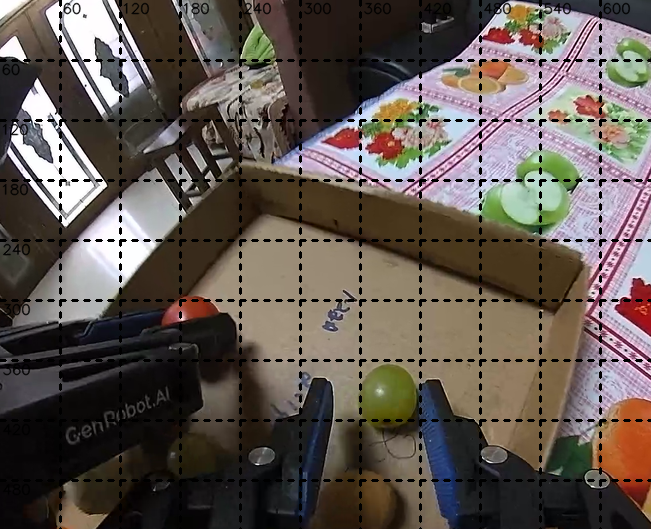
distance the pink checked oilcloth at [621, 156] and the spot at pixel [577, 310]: I get 17.3 cm.
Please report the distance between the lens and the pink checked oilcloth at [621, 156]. The pink checked oilcloth at [621, 156] sits about 18.0 cm away.
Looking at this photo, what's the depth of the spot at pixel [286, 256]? It's 20.4 cm away.
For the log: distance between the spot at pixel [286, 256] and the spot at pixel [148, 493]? 15.3 cm or so.
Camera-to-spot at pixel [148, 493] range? 6.2 cm.
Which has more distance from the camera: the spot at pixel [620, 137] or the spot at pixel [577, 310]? The spot at pixel [620, 137] lies farther out.
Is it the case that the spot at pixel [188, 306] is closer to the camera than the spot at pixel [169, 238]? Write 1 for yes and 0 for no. 1
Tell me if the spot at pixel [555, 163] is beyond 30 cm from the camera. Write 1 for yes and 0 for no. 0
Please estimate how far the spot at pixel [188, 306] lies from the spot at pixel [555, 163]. That's roughly 23.7 cm.
